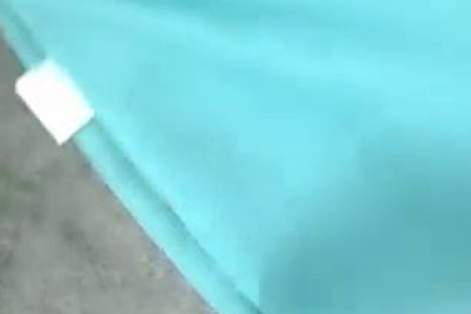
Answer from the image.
Tip to tip, the white tag measures about 0.7 inches.
